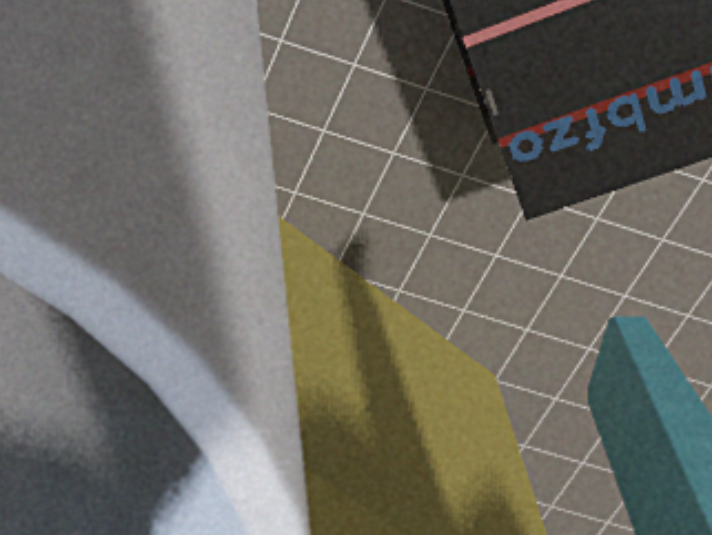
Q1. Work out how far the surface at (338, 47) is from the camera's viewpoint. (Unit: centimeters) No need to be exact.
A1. 17 centimeters.

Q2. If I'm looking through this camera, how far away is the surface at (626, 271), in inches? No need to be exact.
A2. 8 inches.

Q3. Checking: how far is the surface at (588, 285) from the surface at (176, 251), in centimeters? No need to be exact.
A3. 14 centimeters.

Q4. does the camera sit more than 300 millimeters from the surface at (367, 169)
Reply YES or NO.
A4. NO.

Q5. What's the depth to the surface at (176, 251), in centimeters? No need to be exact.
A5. 6 centimeters.

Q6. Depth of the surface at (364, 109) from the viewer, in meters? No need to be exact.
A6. 0.18 meters.

